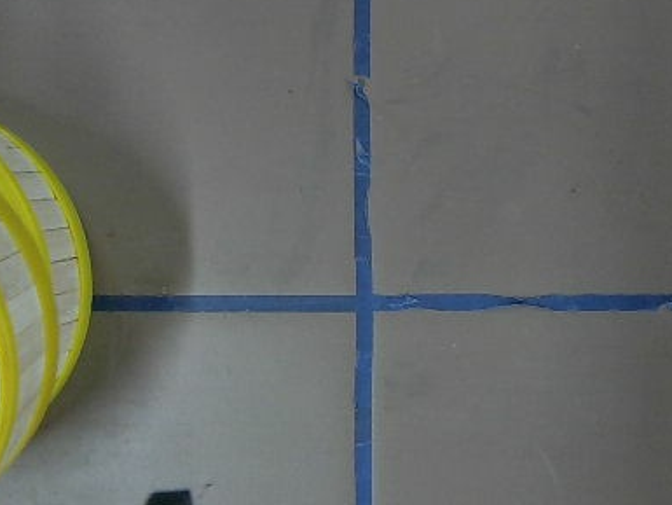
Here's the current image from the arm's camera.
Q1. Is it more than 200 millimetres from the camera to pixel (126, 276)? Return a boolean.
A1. True

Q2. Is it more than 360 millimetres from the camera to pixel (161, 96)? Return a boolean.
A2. True

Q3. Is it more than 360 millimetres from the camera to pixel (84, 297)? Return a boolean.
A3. True

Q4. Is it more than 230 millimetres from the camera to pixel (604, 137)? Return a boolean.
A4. True

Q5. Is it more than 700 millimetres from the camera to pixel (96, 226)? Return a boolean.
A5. False

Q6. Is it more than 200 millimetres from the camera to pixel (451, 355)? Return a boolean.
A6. True

